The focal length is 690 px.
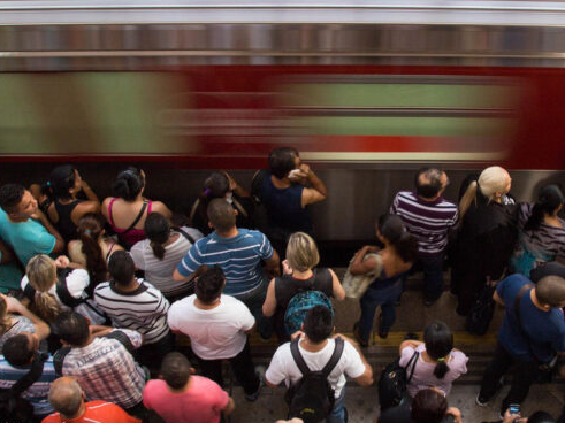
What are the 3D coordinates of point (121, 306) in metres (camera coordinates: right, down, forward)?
(-0.91, 0.54, 4.05)

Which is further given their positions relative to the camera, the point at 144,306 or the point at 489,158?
the point at 489,158

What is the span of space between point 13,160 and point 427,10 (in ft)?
10.4

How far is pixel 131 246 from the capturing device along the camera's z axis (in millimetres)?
4695

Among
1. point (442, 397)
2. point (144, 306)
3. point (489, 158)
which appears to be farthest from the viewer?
point (489, 158)

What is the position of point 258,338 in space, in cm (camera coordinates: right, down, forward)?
(-17, 98, 534)

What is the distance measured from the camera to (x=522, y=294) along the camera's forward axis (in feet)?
12.8

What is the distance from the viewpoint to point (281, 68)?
4.33m

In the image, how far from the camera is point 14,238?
14.7ft

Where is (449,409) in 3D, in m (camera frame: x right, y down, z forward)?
(0.92, 1.08, 3.69)

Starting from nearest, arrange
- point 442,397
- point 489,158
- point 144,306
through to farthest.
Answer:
1. point 442,397
2. point 144,306
3. point 489,158

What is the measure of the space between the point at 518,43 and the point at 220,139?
2.10 m

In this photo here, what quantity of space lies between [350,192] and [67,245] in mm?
2050

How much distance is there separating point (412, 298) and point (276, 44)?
2484 millimetres

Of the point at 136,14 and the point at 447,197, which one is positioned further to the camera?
the point at 447,197

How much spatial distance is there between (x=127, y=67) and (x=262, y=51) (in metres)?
0.88

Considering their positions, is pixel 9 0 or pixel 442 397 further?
pixel 9 0

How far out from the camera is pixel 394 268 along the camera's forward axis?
4.38 m

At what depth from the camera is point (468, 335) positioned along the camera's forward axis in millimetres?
5291

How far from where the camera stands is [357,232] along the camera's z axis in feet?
18.4

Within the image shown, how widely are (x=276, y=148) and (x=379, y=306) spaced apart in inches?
54.6

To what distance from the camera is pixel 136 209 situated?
457 cm

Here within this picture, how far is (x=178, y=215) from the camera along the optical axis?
5.06m
